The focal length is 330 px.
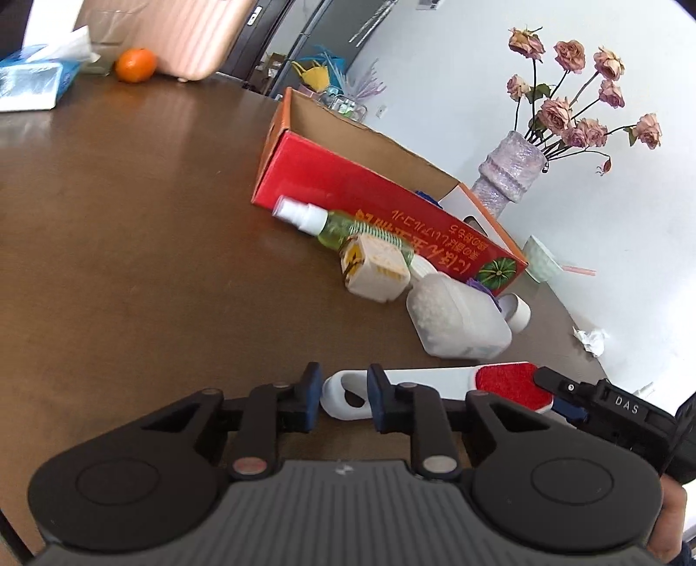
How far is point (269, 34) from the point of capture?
129.35 inches

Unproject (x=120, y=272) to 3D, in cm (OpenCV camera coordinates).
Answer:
(-12.4, -1.0, 14.7)

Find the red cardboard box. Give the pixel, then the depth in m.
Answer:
(370, 183), 0.260 m

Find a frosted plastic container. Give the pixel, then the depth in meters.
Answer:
[457, 318], 0.236 meters

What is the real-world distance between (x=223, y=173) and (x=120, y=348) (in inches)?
7.86

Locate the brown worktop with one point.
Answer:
[131, 218]

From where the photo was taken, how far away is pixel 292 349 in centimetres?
18.0

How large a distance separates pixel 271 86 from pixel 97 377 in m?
3.288

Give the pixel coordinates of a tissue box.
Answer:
(31, 79)

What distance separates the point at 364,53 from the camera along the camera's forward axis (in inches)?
91.58

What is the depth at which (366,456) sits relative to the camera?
0.505 ft

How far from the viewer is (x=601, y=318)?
605 mm

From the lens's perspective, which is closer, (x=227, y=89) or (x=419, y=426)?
(x=419, y=426)

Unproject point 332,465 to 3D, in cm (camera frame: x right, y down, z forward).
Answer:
(-0.3, 3.5, 5.9)

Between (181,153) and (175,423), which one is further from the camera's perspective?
(181,153)

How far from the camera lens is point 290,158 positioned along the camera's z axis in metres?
0.236

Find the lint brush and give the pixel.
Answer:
(435, 385)

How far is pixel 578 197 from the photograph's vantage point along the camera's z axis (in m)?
0.701

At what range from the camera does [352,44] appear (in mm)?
2358

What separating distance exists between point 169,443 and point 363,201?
245 millimetres

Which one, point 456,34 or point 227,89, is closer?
point 227,89

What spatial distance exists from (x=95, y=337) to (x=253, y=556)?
132mm

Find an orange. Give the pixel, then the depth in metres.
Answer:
[136, 64], 0.298 metres
